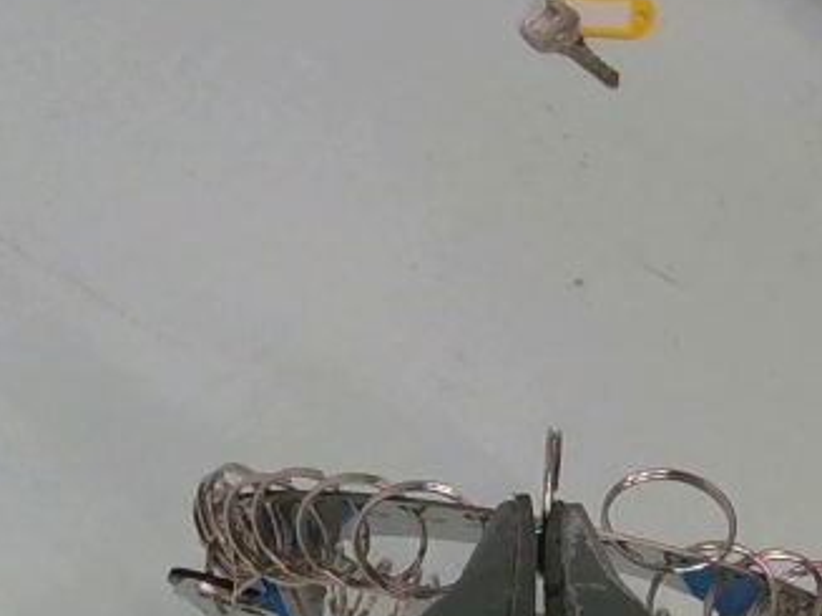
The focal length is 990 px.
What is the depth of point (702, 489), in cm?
37.9
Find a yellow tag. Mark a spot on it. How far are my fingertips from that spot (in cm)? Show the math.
Where the fingertips would meet: pixel (539, 526), depth ≈ 14.9 cm
Yellow tag: pixel (612, 13), depth ≈ 45.5 cm
Forward = object depth − fingertip depth = 45.5 − 14.9 = 30.6 cm
Right of the fingertips ≈ 3.0 cm
Down from the fingertips ≈ -20.2 cm
Straight-line distance = √(forward² + right² + down²) = √(30.6² + 3.0² + (-20.2)²) = 36.8 cm
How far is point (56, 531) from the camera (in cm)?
36.0
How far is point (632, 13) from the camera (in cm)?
45.6
